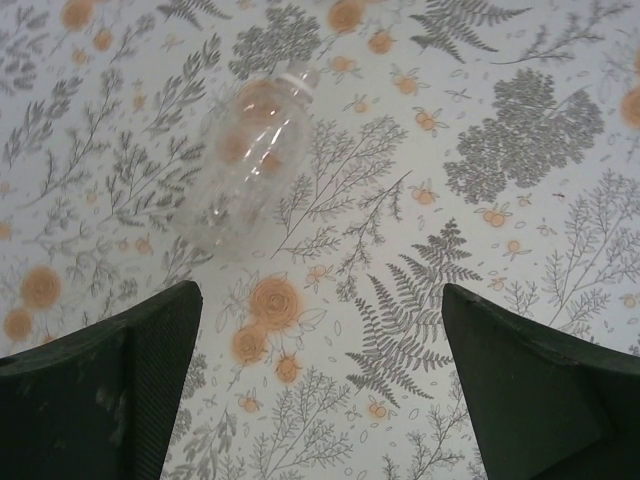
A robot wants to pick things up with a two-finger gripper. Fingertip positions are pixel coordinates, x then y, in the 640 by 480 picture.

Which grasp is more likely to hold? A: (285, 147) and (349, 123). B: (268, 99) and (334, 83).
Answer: B

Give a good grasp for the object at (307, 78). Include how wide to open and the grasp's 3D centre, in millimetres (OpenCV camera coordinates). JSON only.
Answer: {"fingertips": [[271, 103], [333, 79]], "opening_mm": 55, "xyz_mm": [-12, -122, 321]}

